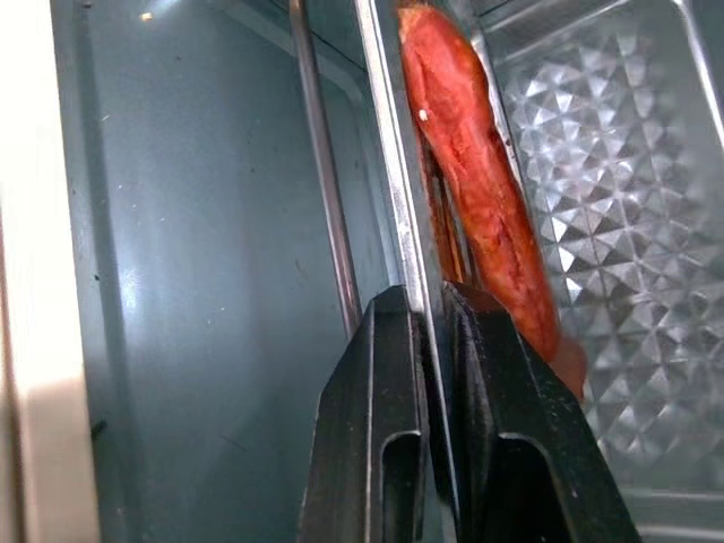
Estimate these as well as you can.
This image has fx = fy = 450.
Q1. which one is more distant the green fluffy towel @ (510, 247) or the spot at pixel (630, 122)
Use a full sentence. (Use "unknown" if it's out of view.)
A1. unknown

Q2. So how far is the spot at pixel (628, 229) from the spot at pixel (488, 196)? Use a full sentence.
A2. In the real scene, the spot at pixel (628, 229) and the spot at pixel (488, 196) are separated by 115 millimeters, point to point.

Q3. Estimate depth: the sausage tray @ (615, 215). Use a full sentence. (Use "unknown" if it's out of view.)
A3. The camera sees the sausage tray @ (615, 215) at a depth of 186 millimeters.

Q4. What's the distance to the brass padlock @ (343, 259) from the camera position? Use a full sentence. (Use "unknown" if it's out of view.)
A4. unknown

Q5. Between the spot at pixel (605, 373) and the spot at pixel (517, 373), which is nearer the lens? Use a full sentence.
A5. Looking at the spot at pixel (517, 373) and the spot at pixel (605, 373), the camera sits closer to the spot at pixel (517, 373).

